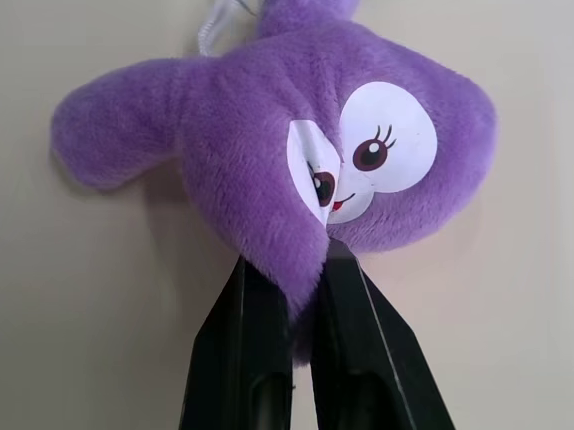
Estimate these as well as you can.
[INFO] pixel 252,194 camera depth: 0.073 metres
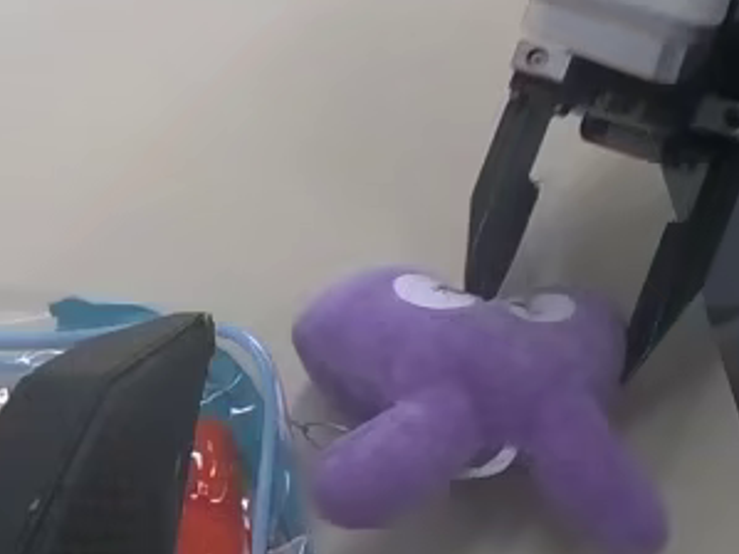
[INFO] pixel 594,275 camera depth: 0.299 metres
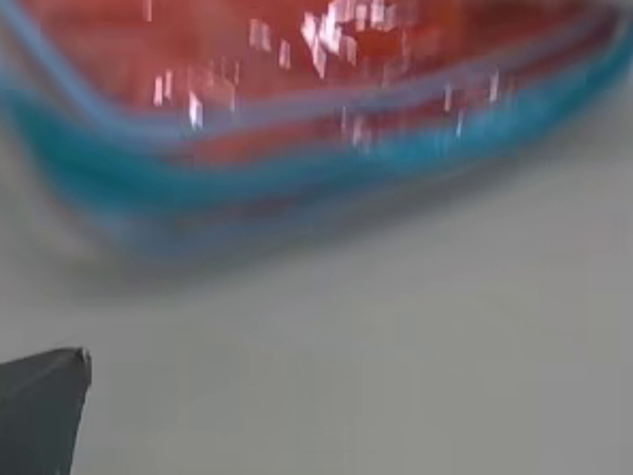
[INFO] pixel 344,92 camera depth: 0.224 metres
